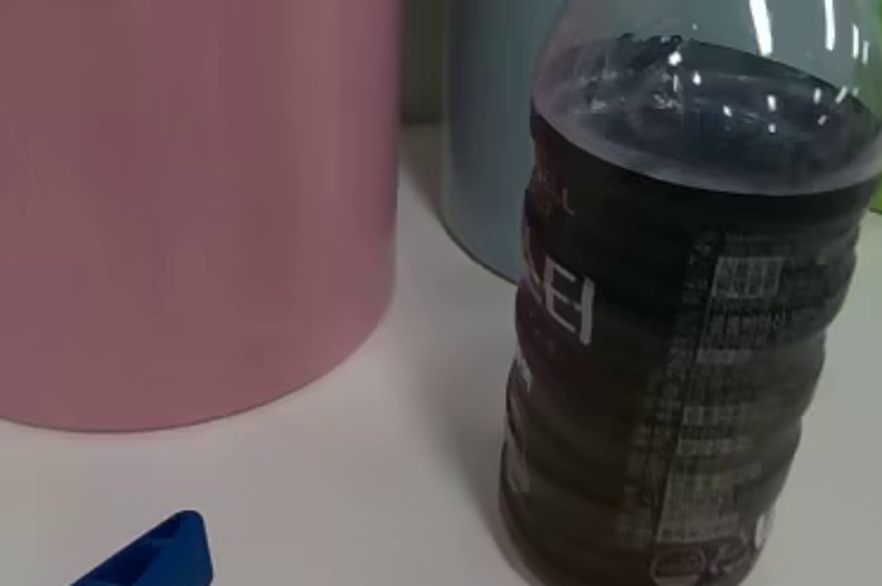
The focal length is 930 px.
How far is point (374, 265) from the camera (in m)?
0.291
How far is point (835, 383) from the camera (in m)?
0.306
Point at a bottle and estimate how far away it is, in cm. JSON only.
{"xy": [710, 140], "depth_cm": 15.1}
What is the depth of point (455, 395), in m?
0.285
